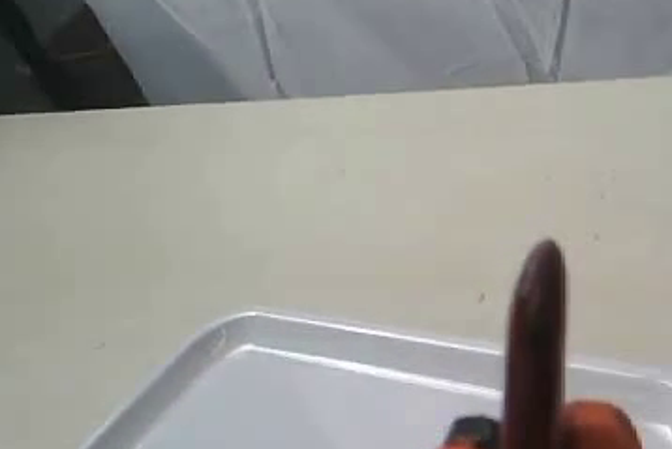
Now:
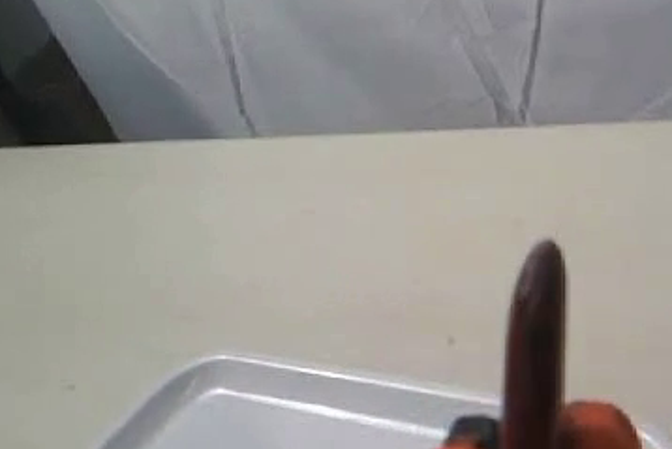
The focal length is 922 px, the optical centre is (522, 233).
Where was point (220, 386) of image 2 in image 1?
[250, 342]
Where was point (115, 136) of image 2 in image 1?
[146, 100]
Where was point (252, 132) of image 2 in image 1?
[281, 94]
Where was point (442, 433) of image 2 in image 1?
[472, 390]
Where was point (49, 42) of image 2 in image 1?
[81, 8]
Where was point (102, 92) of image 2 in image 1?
[132, 57]
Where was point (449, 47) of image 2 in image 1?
[479, 5]
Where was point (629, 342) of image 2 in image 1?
[665, 299]
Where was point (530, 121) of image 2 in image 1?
[561, 78]
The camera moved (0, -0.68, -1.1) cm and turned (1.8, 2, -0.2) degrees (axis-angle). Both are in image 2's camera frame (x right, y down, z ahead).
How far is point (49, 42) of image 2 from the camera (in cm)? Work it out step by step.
In image 1: (81, 8)
Lens distortion: small
With the camera's turn undone = (81, 8) rotated by (-1.8, -2, 0.2) degrees = (45, 33)
Shift in y = 33 - 42 = -9 px, too small to triangulate
Depth by eye ≈ 88.6 cm
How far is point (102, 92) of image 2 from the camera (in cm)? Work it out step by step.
In image 1: (132, 57)
Lens distortion: small
With the camera's turn undone = (132, 57) rotated by (-1.8, -2, 0.2) degrees = (96, 83)
Shift in y = 83 - 92 = -9 px, too small to triangulate
Depth by eye ≈ 90.9 cm
